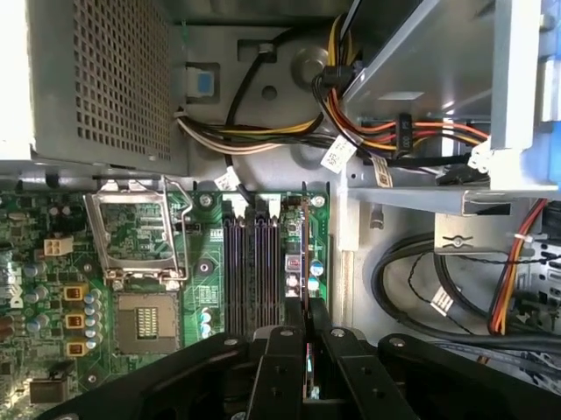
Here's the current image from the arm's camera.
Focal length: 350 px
<question>If you stretched a string from the surface at <344, 360> straight to the surface at <211, 353>, how long would it be (cm)? Roughly is fine. Just the number.</question>
<answer>4</answer>
<question>If you stretched a string from the surface at <427, 46> straight to the surface at <475, 241>, how long would it be (cm)? Roughly is fine. Just the number.</question>
<answer>12</answer>
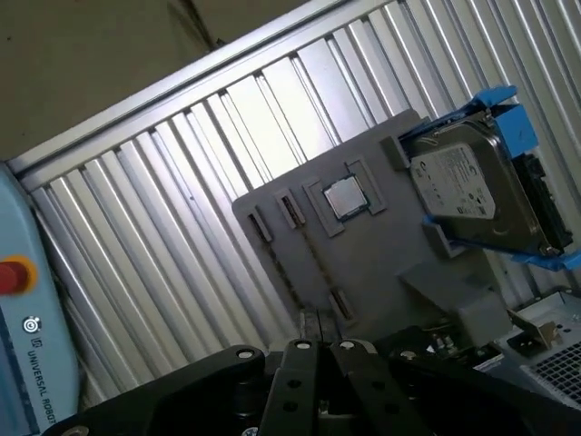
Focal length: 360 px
<question>If you stretched a string from the surface at <148, 355> straight to the surface at <507, 49>, how long would it be (cm)? Roughly is fine. Just the number.</question>
<answer>48</answer>
<question>If you stretched a string from the surface at <349, 29> straight to the surface at <389, 212>, how long would it be (cm)? Roughly is fine. Just the number.</question>
<answer>18</answer>
